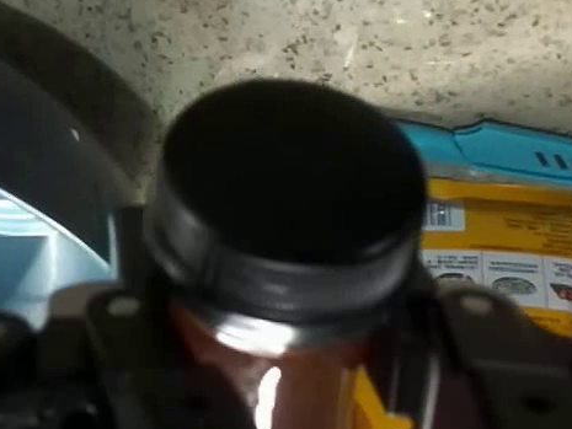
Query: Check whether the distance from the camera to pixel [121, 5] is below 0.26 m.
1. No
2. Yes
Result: 1. No
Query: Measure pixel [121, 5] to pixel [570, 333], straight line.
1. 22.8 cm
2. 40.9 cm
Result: 1. 22.8 cm
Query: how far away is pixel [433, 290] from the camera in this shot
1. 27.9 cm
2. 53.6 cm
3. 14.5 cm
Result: 3. 14.5 cm
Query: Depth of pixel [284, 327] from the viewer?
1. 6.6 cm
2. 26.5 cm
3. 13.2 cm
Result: 3. 13.2 cm
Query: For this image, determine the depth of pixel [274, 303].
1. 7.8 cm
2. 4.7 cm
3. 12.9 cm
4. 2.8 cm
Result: 3. 12.9 cm
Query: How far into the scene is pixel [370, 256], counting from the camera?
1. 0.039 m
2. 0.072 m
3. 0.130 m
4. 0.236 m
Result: 3. 0.130 m
